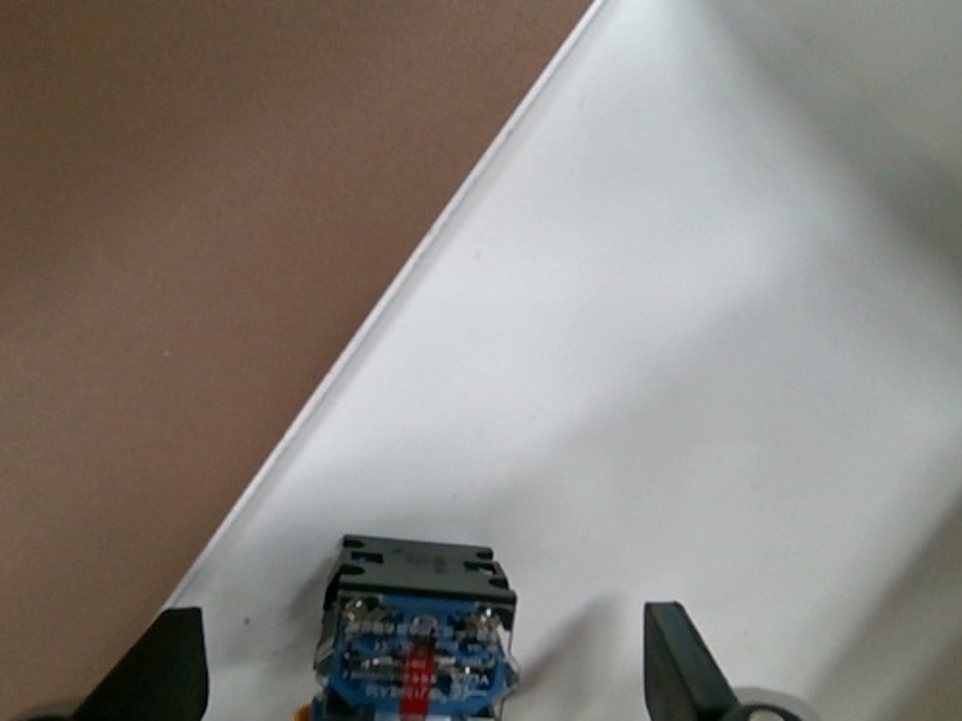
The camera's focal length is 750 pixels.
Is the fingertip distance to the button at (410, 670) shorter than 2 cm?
no
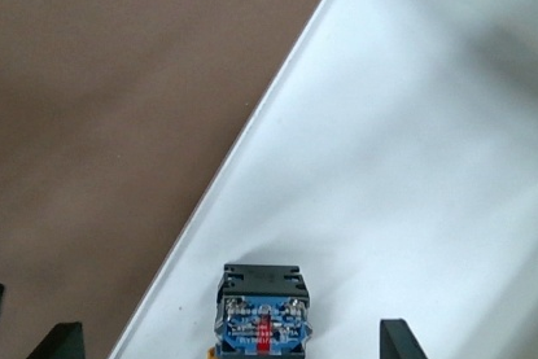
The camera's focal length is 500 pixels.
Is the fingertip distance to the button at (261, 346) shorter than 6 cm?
yes
